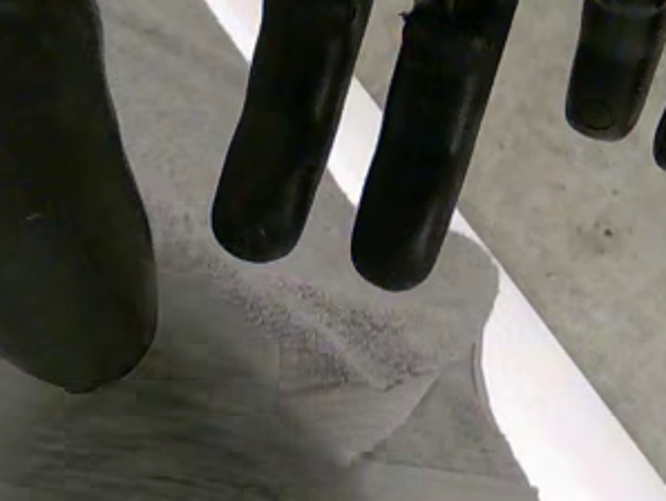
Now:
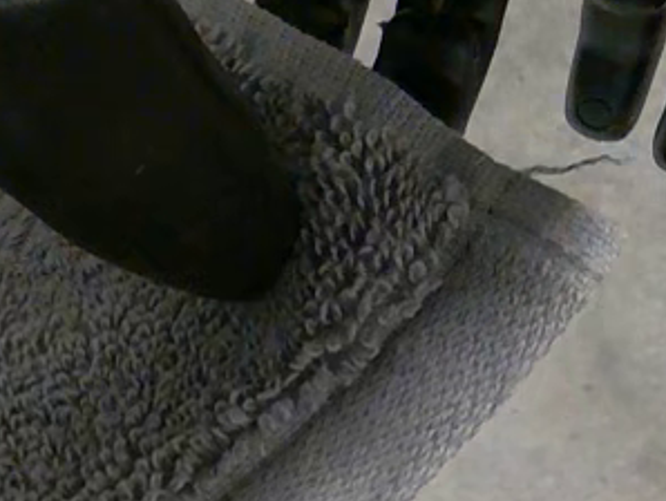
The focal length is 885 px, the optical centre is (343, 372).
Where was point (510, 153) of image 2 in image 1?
out of view
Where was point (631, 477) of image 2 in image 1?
out of view
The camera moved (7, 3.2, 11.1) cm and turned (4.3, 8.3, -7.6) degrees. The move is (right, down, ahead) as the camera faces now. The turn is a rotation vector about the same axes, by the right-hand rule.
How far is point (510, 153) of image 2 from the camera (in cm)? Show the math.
Match in image 1: out of view, so can't triangulate
Depth by eye: about 53.7 cm
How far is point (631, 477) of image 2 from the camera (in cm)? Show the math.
Match in image 1: out of view, so can't triangulate
Depth by eye: about 51.4 cm
